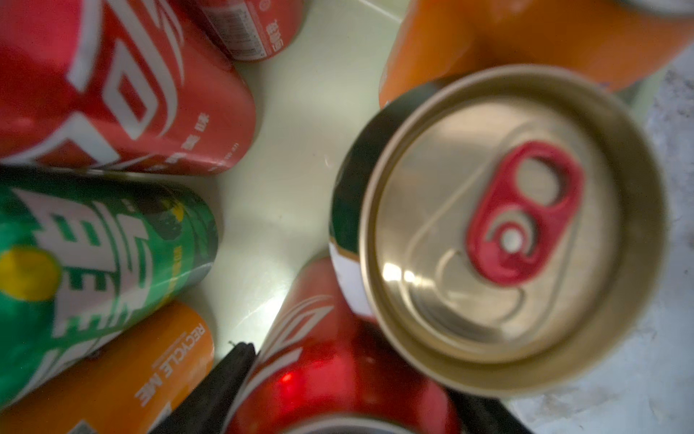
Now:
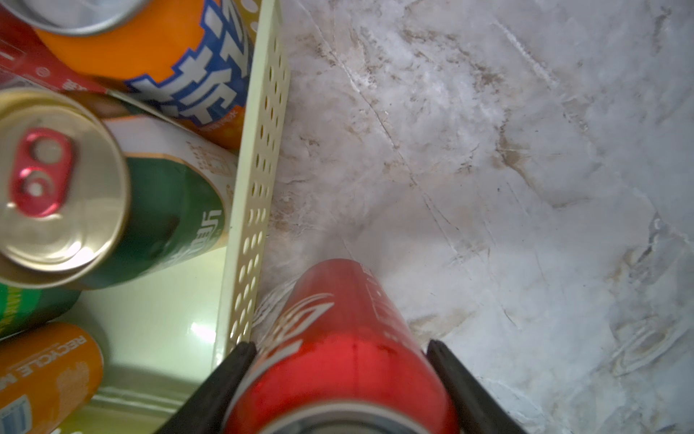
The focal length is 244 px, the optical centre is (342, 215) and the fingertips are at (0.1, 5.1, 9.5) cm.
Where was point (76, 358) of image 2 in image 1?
[200, 352]
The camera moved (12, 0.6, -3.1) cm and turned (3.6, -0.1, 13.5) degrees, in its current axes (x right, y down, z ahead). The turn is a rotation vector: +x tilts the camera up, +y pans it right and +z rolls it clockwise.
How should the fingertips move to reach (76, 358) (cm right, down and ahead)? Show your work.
Same point in image 1: (200, 352)
Lens distortion: small
Corrected for the turn = (200, 352) rotated by (-3.6, 0.1, -13.5) degrees = (234, 404)
Disparity in x = 234 - 76 = 158 px
Pixels from centre = 234 - 342 = -108 px
Depth = (focal length * move right - pixels from centre * move ahead) / disparity = (244 * 12 - (-108) * (-3.1)) / 158 = (2928 - 334.8) / 158 = 2593.2 / 158 = 16.4 cm
Right of the camera ≈ -17.9 cm
Down from the camera ≈ 8.9 cm
Offset = (right, down, depth) - fingertips = (-17.9, 8.9, 16.4) - (0.1, 5.1, 9.5) = (-18.0, 3.8, 6.9) cm
Would the fingertips close on that exact spot? no
